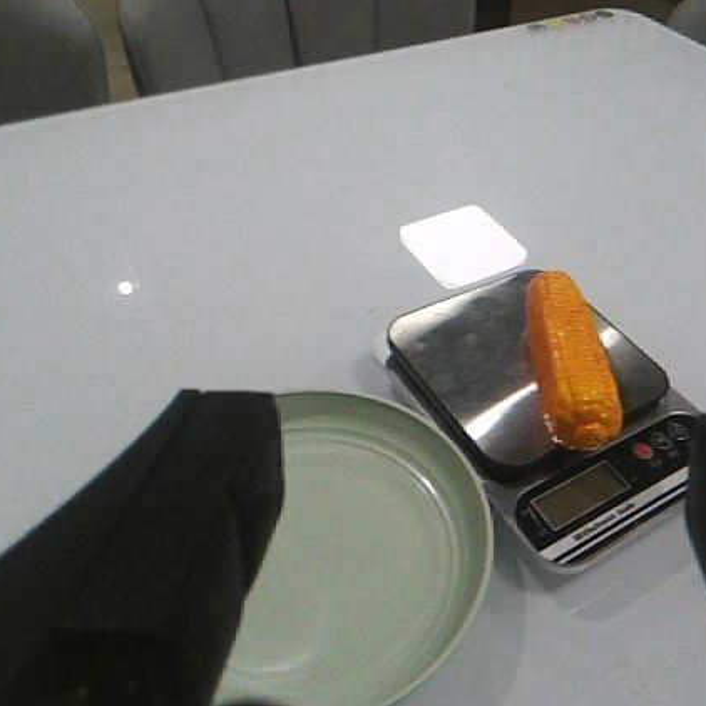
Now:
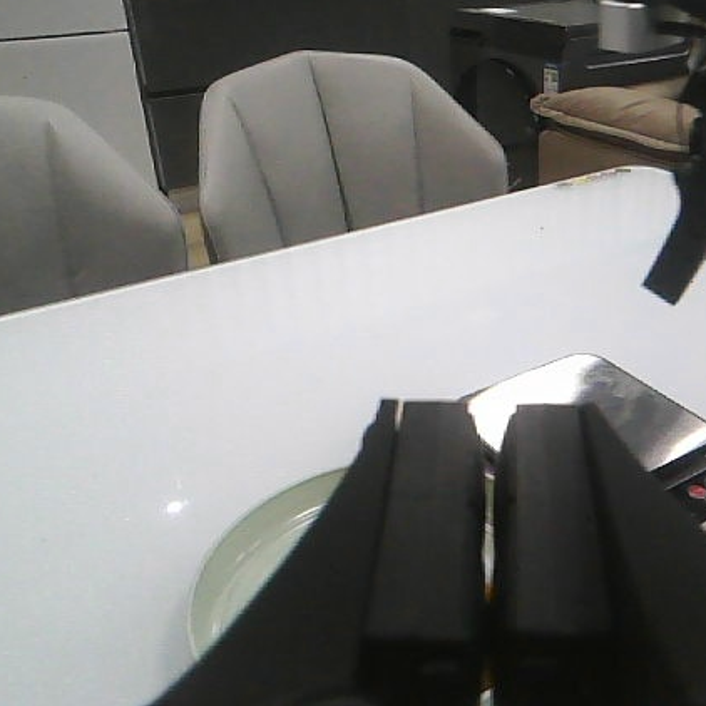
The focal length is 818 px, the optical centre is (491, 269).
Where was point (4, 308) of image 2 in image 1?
out of view
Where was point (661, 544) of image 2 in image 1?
on the gripper
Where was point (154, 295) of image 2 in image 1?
[62, 134]
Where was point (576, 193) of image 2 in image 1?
[549, 39]
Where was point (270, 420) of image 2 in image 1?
[187, 314]
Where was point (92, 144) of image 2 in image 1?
out of view
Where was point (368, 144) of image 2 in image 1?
out of view
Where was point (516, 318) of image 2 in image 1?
[469, 202]
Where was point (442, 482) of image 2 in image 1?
on the gripper
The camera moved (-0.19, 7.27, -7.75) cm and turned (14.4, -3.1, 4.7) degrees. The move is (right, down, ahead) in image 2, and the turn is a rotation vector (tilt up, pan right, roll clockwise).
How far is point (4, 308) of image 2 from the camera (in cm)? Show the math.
Match in image 1: out of view, so can't triangulate
Depth by eye: about 105.5 cm
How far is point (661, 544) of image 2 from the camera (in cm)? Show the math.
Match in image 1: it moves with the camera, so can't triangulate
Depth by eye: about 8.1 cm
